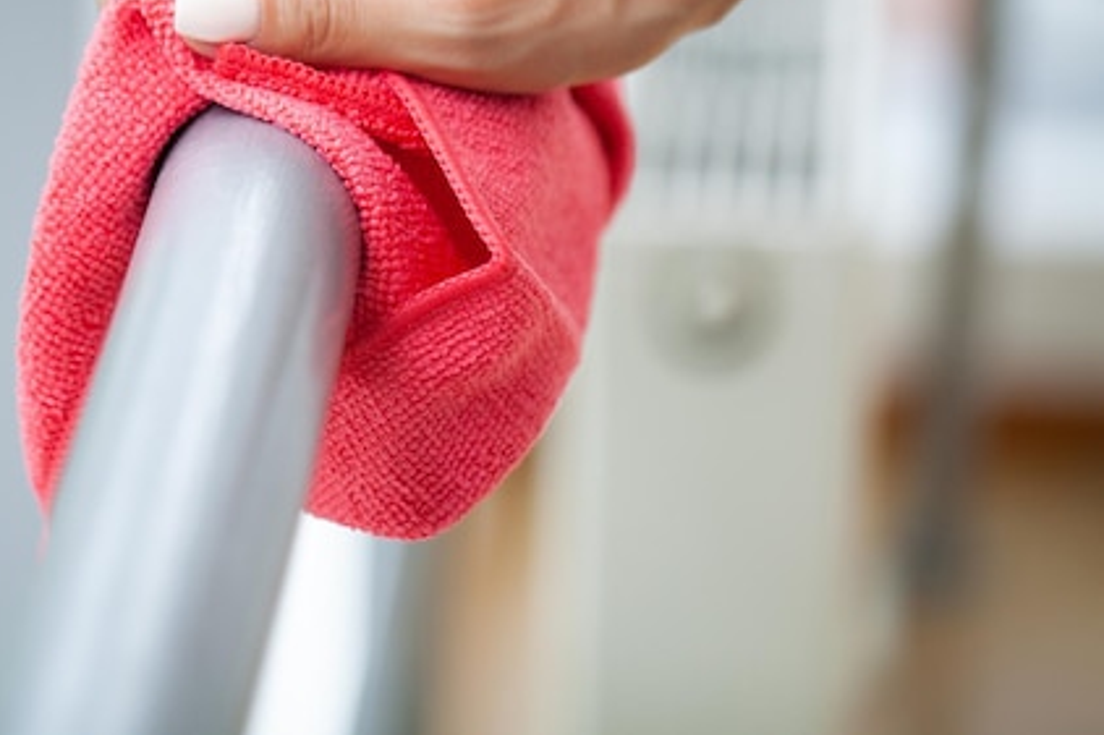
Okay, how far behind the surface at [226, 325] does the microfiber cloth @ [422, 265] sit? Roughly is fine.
approximately 88 millimeters

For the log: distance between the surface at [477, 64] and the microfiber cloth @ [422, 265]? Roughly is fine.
approximately 71 millimeters

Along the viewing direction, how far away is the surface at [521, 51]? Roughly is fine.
approximately 707 millimeters

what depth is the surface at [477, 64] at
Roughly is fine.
approximately 687 millimeters

